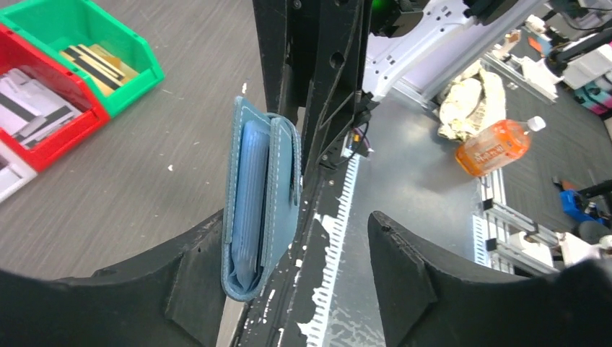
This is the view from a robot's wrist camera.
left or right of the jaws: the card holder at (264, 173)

left

